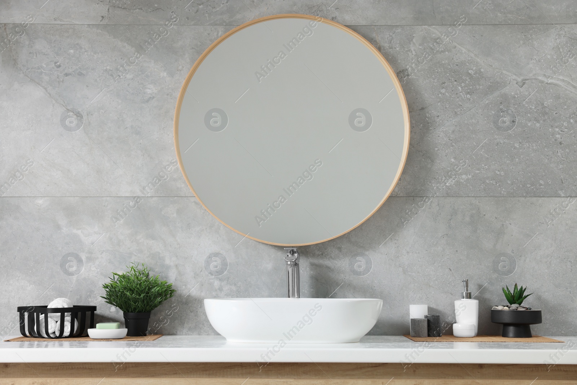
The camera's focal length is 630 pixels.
In the real world, how long is the white soap dish? Answer: 0.11 metres
Jaw opening for the white soap dispenser? Answer: 0.07 metres
What depth does the camera see the mirror glass at? Answer: 2.01 metres
Determine whether the mirror glass is wider than 0.3 metres. Answer: yes
